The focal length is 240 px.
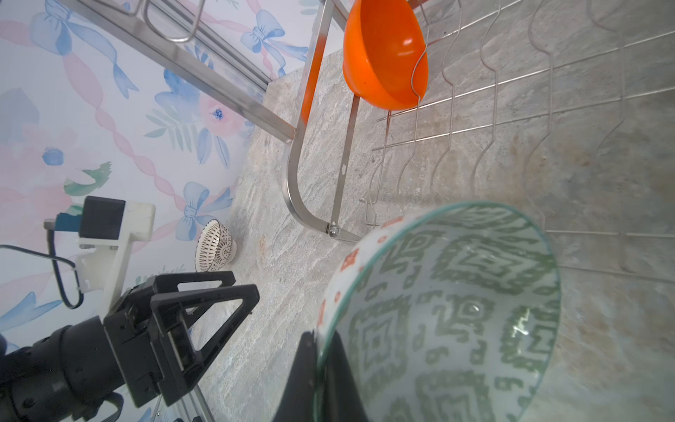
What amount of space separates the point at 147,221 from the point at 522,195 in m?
0.333

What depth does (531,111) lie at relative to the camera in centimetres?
22.7

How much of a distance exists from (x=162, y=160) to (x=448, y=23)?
23.90 inches

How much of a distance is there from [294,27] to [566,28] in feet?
1.407

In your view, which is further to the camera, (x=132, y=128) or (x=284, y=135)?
(x=132, y=128)

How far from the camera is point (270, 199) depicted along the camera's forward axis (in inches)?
19.89

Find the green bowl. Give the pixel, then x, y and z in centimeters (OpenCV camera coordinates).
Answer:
(456,310), at (7.6, 5.2, 13.0)

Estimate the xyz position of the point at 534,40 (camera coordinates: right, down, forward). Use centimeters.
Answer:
(21.8, -16.2, 23.9)

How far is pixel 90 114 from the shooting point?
465mm

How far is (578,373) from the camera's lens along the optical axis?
168mm

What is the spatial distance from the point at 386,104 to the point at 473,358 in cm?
21.0

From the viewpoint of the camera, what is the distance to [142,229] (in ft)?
0.651

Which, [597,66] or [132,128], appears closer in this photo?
[597,66]

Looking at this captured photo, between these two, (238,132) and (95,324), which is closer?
(95,324)

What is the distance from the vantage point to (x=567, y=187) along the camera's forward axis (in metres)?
0.196

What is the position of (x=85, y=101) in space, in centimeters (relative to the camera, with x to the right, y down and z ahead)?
(-45.2, -20.1, 45.8)

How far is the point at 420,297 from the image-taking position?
0.424 feet

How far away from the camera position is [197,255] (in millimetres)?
552
